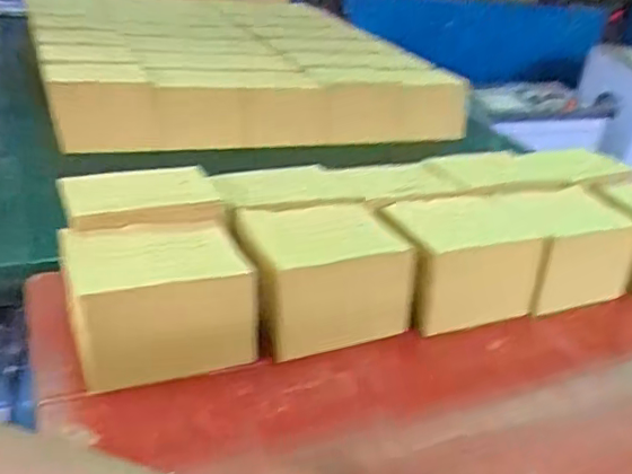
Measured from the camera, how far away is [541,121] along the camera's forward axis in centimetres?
230.7

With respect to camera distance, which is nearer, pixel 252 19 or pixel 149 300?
pixel 149 300

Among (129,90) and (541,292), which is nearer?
(541,292)

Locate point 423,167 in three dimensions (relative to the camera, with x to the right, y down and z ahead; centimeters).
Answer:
(15.1, -9.7, 90.5)

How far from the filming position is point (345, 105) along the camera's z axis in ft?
4.313

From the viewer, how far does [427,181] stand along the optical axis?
866 millimetres

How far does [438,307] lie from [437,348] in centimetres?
4.6

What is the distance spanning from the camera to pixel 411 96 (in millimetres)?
1406

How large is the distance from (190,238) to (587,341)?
0.504 meters

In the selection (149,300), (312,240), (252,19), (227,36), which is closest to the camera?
(149,300)

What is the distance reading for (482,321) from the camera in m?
0.783

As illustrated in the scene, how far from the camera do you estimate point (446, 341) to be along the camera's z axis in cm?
75.0

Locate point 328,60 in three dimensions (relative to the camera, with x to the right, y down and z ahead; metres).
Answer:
(0.029, -0.389, 1.426)

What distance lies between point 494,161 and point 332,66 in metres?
0.559

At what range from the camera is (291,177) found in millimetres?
837

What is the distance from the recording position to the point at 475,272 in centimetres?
73.0

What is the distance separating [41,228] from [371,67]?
832 millimetres

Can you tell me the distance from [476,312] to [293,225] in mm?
241

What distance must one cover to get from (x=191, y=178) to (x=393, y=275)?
0.893 ft

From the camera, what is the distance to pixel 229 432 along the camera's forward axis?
594 mm

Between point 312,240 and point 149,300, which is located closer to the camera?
point 149,300

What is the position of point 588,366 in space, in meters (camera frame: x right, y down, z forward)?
(0.324, 0.153, 0.768)

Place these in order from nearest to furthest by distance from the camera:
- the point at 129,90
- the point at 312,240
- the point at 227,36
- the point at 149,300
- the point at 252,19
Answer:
the point at 149,300 < the point at 312,240 < the point at 129,90 < the point at 227,36 < the point at 252,19
